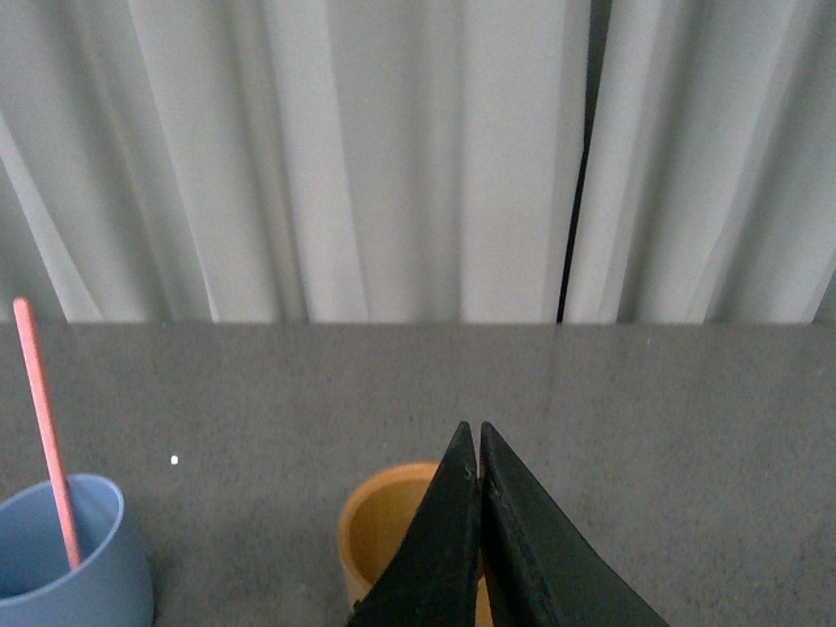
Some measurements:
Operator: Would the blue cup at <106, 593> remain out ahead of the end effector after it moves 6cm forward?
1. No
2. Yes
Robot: 2
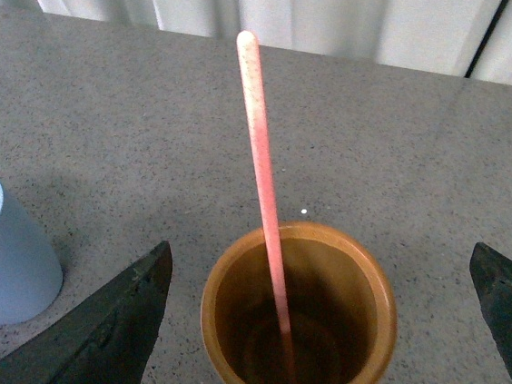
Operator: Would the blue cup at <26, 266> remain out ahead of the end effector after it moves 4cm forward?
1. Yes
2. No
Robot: 1
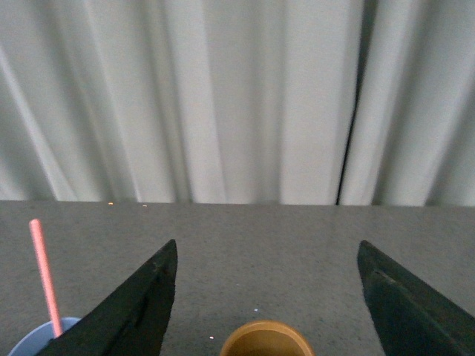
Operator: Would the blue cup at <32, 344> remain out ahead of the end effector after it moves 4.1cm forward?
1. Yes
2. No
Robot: 1
